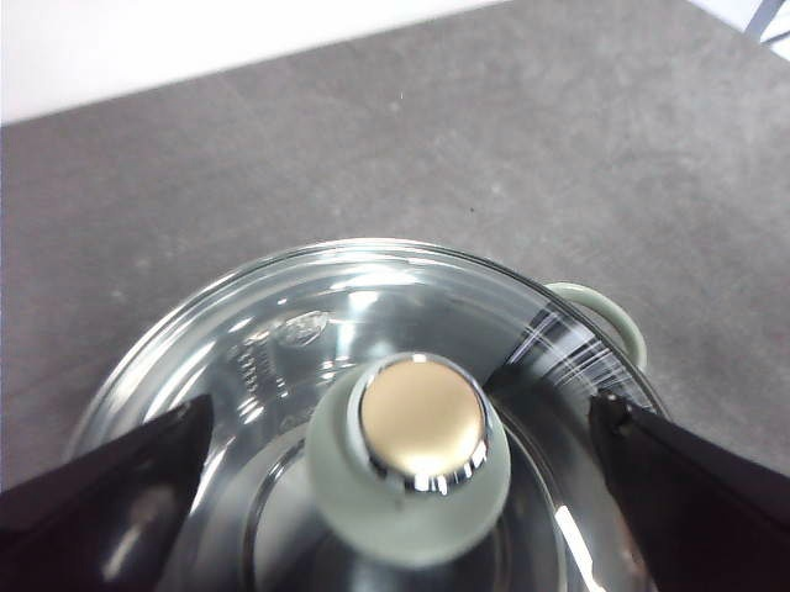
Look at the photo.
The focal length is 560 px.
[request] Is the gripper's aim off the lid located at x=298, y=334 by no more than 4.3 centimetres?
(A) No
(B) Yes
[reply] A
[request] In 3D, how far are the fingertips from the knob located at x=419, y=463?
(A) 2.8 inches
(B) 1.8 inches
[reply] B
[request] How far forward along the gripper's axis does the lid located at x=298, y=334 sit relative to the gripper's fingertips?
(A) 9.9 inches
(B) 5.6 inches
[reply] B
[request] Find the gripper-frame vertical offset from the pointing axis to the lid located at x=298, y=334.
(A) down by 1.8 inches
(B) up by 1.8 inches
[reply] A
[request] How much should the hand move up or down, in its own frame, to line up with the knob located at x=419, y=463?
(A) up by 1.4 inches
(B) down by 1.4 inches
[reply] B
